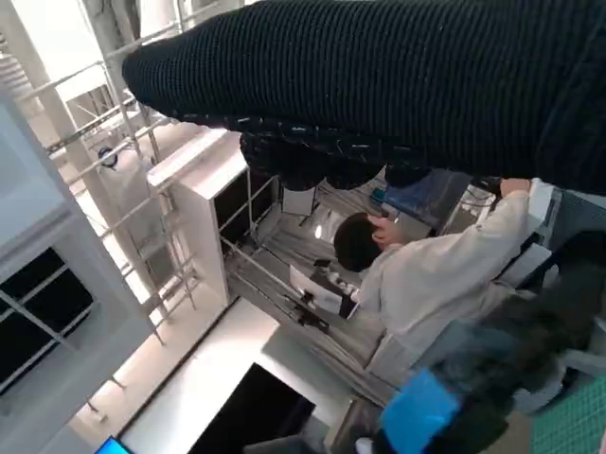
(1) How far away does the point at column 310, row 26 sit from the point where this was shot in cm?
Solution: 7.1
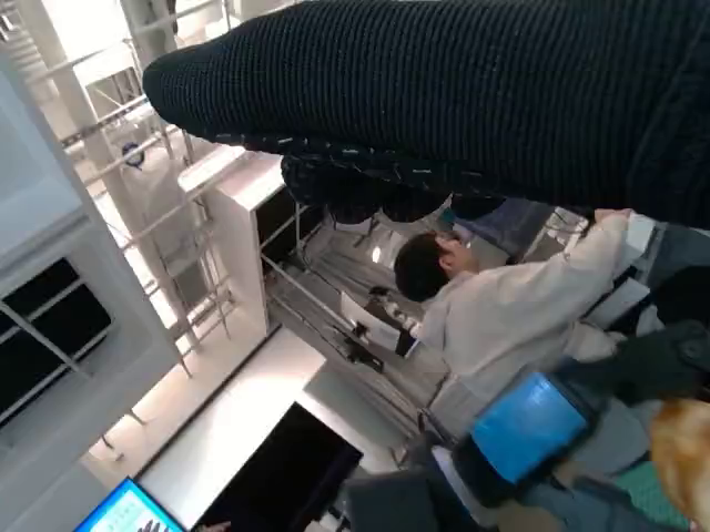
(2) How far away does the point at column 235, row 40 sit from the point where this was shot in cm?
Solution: 7.4
